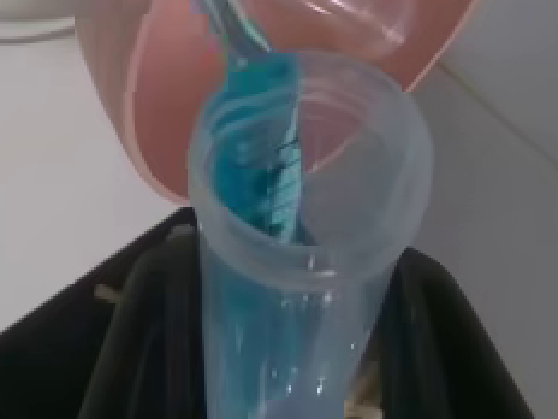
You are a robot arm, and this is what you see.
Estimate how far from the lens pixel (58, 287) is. Its depth is about 37.8 centimeters.
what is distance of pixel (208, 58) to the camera About 29.4 centimeters.
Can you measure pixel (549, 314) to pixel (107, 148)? Looks like 32.5 centimeters.
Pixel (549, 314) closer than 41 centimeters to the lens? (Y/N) N
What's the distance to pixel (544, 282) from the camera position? Close to 50.3 centimeters.
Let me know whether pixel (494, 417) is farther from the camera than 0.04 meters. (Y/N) Y
